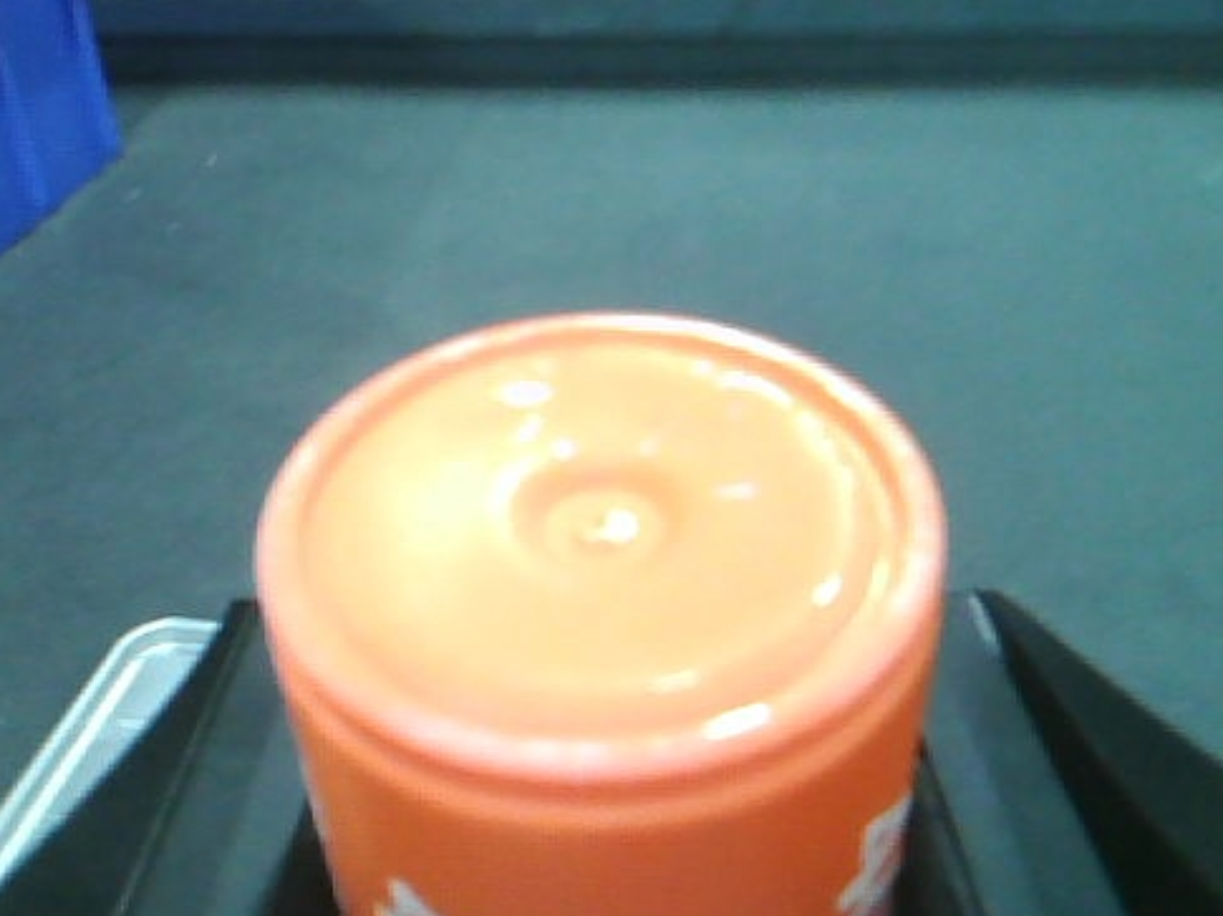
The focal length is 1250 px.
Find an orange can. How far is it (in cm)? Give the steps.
Pixel: (603, 569)
Opposite edges: (273, 649), (934, 649)
Span in pixels = 934 - 273 = 661 px
Physical span ≈ 4.1 cm
Distance from the camera = focal length · physical span / span in pixels = 1250 · 4.1 / 661 = 7.8 cm
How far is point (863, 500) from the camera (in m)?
0.086
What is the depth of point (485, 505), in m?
0.086
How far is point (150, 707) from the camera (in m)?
0.469
